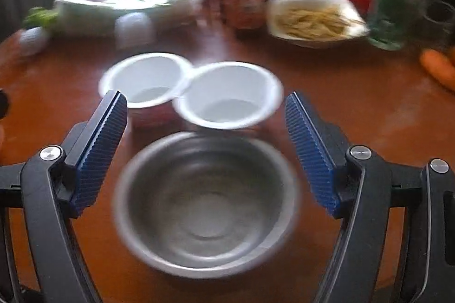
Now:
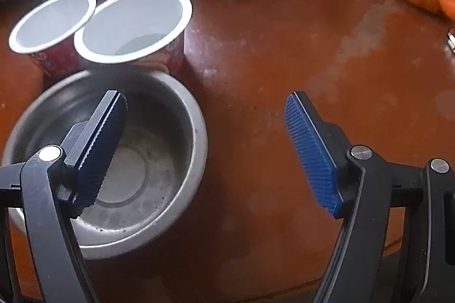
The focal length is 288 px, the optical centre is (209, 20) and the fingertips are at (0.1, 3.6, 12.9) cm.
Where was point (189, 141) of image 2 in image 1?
[280, 194]
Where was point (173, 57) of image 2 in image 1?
[262, 125]
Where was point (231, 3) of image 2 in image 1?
[299, 76]
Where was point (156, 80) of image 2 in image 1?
[253, 145]
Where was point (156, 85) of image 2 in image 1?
[252, 149]
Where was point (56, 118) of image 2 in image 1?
[160, 169]
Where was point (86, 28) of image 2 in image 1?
[187, 93]
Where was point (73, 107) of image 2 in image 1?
[175, 161]
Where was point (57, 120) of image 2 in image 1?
[160, 171]
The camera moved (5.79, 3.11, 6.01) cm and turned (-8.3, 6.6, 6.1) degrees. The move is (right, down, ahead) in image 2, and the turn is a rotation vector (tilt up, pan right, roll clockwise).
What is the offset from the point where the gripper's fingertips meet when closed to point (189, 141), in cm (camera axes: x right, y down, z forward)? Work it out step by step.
In image 1: (280, 194)
Lens distortion: too large to triangulate
Depth ≈ 15.9 cm
Right of the camera ≈ -1.1 cm
Down from the camera ≈ 7.2 cm
Offset = (right, down, depth) − fingertips = (-1.1, 7.2, 15.9) − (0.1, 3.6, 12.9) = (-1.2, 3.6, 3.0) cm
Between the fingers? no
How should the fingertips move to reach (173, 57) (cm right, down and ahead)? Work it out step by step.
In image 1: (262, 125)
Lens distortion: too large to triangulate
Depth ≈ 23.9 cm
Right of the camera = (x − centre x) × depth / focal length = (173 − 209) × 23.9 / 288 = -3.0 cm
Down from the camera = (y − centre y) × depth / focal length = (57 − 20) × 23.9 / 288 = 3.1 cm
Offset = (right, down, depth) − fingertips = (-3.0, 3.1, 23.9) − (0.1, 3.6, 12.9) = (-3.1, -0.5, 11.0) cm
Between the fingers? no
